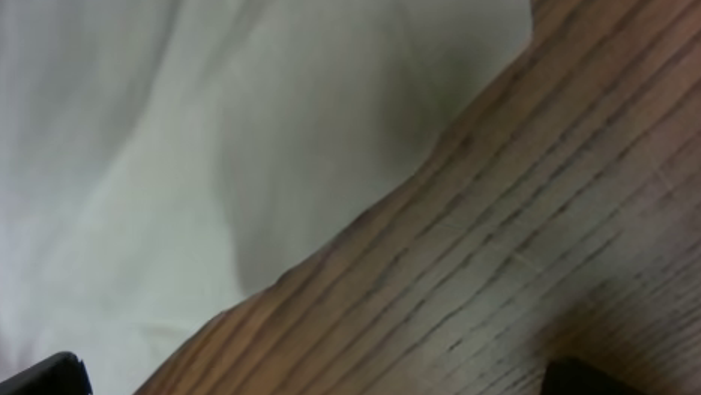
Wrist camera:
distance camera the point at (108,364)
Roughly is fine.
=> Around 0.21 metres.
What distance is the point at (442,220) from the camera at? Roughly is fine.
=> I'd estimate 0.18 metres.
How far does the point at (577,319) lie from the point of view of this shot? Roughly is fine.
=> Maybe 0.18 metres.
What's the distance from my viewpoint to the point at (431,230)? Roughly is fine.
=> Approximately 0.18 metres.
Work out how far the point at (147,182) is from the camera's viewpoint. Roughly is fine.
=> Estimated at 0.18 metres.
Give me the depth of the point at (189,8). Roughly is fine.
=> Roughly 0.16 metres.
